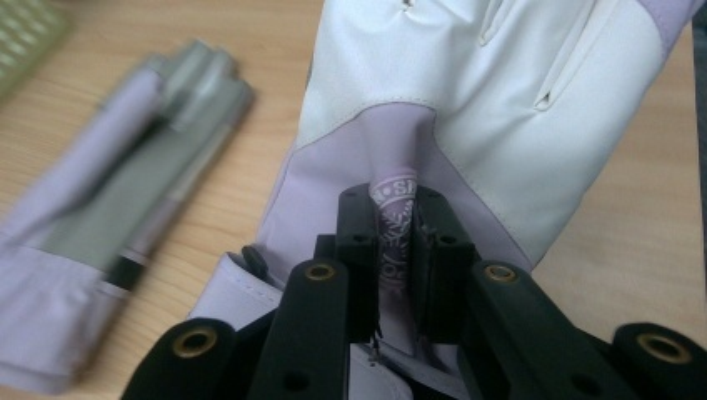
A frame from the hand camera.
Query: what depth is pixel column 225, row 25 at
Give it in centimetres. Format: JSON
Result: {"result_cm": 33.0}
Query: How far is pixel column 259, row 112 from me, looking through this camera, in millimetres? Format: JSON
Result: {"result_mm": 267}
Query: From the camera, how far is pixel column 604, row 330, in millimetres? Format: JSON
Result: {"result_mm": 159}
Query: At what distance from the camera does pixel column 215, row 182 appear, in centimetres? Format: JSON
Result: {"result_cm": 24.4}
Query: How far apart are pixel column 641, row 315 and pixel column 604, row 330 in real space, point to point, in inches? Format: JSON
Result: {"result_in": 0.7}
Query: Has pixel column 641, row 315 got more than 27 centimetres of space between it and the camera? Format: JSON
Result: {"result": false}
